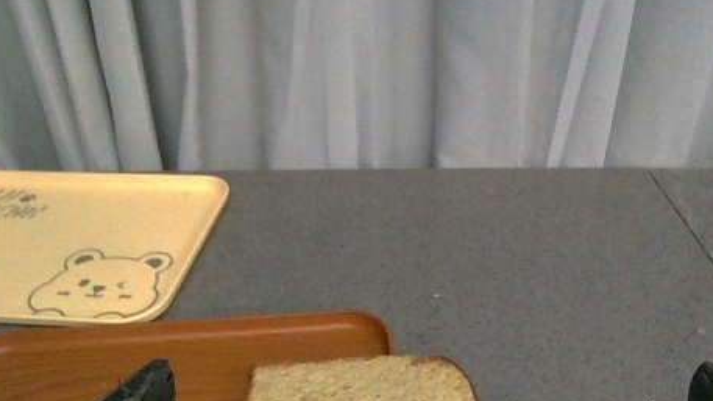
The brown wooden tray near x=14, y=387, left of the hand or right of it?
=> Left, judging by the image.
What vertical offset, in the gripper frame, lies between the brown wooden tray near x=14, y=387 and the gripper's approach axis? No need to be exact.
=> Move 23 cm down.
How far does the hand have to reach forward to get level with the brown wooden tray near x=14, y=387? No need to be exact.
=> 24 cm in the pointing direction.
